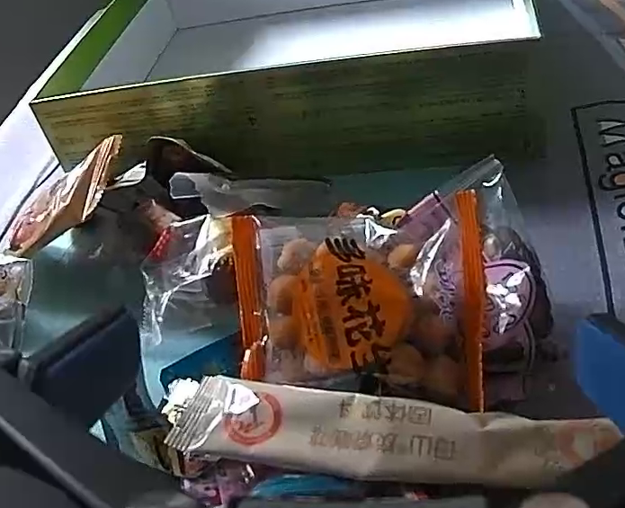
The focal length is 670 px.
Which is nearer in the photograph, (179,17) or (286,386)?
(286,386)

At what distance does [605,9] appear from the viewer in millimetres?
404

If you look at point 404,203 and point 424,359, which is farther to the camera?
point 404,203

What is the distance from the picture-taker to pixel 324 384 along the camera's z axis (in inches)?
8.43

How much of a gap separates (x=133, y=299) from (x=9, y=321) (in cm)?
6.4

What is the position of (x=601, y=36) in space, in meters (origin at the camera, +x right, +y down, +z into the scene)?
(0.186, -0.136, 0.384)

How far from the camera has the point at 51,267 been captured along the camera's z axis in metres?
0.350

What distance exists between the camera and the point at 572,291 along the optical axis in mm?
259

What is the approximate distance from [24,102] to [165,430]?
0.392 m

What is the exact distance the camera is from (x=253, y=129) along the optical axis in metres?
0.335

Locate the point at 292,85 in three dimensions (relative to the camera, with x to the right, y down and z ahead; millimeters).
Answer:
(-10, -80, 311)

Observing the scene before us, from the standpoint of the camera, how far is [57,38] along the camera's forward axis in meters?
0.834

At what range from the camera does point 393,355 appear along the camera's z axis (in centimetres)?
20.6

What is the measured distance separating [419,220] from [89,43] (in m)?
0.282

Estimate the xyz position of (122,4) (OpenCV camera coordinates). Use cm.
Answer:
(-13.9, -17.5, 44.3)

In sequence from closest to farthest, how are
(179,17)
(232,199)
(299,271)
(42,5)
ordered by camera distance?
(299,271) < (232,199) < (179,17) < (42,5)

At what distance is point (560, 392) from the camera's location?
0.754 feet

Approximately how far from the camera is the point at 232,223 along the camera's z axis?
0.247m

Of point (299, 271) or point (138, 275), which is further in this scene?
point (138, 275)

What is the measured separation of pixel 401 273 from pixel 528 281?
0.044 m

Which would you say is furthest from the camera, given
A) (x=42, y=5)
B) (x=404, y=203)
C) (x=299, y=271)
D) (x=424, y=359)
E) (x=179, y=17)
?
(x=42, y=5)

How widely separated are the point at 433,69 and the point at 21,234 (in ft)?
0.727

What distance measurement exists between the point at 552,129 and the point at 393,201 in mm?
97
